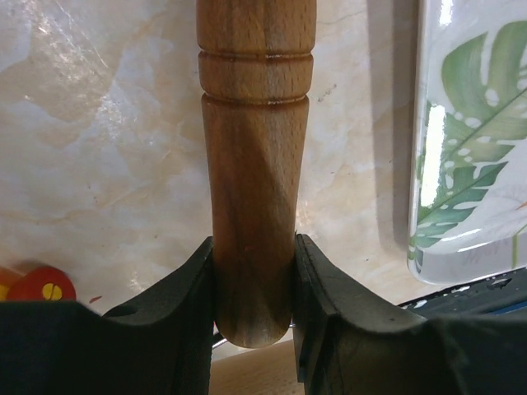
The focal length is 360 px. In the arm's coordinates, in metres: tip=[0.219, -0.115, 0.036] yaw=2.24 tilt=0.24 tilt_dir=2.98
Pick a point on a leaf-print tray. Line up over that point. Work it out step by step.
Leaf-print tray: at (506, 192)
Spot straight below the gripper: (259, 243)
Error right in the image ≈ 0.138 m
Error up in the image ≈ -0.010 m, ignoring height (the point only appears above the landing spot because of the viewpoint)
Image right, in the arm's axes = (cos(yaw), sin(yaw)) = (cos(2.24), sin(2.24)) = (-0.620, 0.784)
Image up, in the arm's axes = (-sin(yaw), cos(yaw)) = (-0.784, -0.620)
Move = error right · image right + error up · image up = 0.138 · (-0.620, 0.784) + (-0.010) · (-0.784, -0.620) = (-0.078, 0.114) m
Target = tip + move = (0.219, -0.115) + (-0.078, 0.114) = (0.141, -0.001) m
Length of the move = √((-0.078)² + 0.114²) = 0.138 m
Already lined up (within 0.02 m)? 0.138 ≥ 0.02, so no
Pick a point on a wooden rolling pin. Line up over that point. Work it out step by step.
Wooden rolling pin: at (254, 32)
Spot straight below the gripper: (259, 243)
Error right in the image ≈ -0.004 m
Error up in the image ≈ 0.087 m
Image right, in the arm's axes = (cos(yaw), sin(yaw)) = (cos(2.24), sin(2.24)) = (-0.620, 0.784)
Image up, in the arm's axes = (-sin(yaw), cos(yaw)) = (-0.784, -0.620)
Move = error right · image right + error up · image up = -0.004 · (-0.620, 0.784) + 0.087 · (-0.784, -0.620) = (-0.066, -0.057) m
Target = tip + move = (0.219, -0.115) + (-0.066, -0.057) = (0.153, -0.172) m
Length of the move = √((-0.066)² + (-0.057)²) = 0.087 m
Already lined up (within 0.02 m)? 0.087 ≥ 0.02, so no
